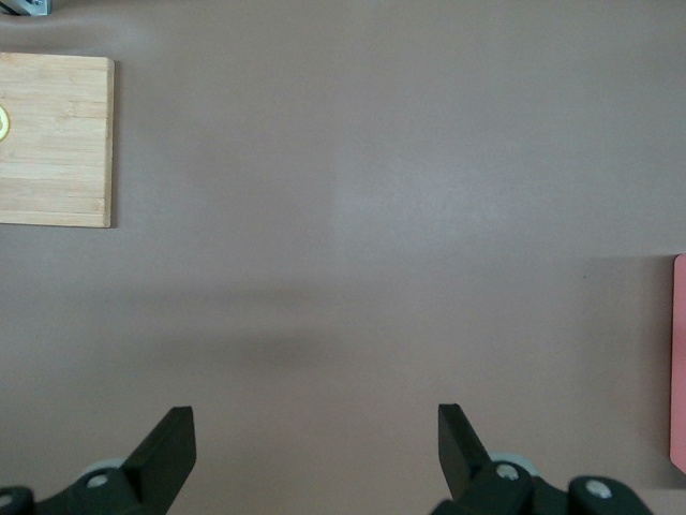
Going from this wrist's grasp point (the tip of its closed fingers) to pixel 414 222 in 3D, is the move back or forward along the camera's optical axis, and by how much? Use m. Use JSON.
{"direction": "forward", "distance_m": 0.423}

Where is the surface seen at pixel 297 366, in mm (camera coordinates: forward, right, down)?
(601, -70, 155)

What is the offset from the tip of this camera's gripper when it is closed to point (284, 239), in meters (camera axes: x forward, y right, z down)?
(0.430, -0.076, -0.087)

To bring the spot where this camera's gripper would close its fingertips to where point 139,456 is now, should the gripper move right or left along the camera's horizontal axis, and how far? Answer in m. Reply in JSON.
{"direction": "left", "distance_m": 0.046}

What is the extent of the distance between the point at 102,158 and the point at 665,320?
2.706 feet

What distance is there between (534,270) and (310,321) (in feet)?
1.068

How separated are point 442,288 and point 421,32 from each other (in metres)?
0.358

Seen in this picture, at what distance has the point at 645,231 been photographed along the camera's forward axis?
22.63 inches

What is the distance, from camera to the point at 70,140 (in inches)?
22.67

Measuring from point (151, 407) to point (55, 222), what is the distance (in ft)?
0.978

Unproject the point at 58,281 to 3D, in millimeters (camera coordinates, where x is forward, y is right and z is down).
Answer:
(606, -424, 33)

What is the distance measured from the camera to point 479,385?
0.593 metres

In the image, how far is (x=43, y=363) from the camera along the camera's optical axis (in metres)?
0.612

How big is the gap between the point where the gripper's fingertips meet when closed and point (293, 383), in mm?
460

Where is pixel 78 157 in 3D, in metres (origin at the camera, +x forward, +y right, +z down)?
(0.576, -0.374, -0.143)

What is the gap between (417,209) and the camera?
58.5 cm

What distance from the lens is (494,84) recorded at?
573 mm

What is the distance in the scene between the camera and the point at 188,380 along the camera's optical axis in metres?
0.608

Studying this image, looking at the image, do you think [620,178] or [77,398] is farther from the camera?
[77,398]

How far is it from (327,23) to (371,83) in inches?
4.11

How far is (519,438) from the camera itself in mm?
594

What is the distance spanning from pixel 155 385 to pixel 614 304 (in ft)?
2.208

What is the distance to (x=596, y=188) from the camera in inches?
22.62
